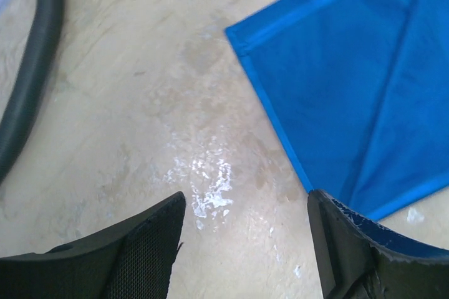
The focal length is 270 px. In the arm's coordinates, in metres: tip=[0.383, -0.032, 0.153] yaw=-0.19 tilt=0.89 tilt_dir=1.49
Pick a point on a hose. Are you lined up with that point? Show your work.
Hose: at (20, 112)
Going straight down, the gripper lands at: (274, 181)
Offset right in the image ≈ -0.276 m
Offset up in the image ≈ 0.073 m
Image right, in the arm's axes = (cos(yaw), sin(yaw)) = (cos(-0.19), sin(-0.19)) = (0.982, -0.189)
Image up, in the arm's axes = (-sin(yaw), cos(yaw)) = (0.189, 0.982)
Move = offset right × image right + offset up × image up = -0.276 × (0.982, -0.189) + 0.073 × (0.189, 0.982) = (-0.257, 0.124) m
New position = tip + move = (0.383, -0.032) + (-0.257, 0.124) = (0.126, 0.092) m
Length of the move = √((-0.257)² + 0.124²) = 0.285 m
Lined up (within 0.02 m)? 0.285 ≥ 0.02, so no
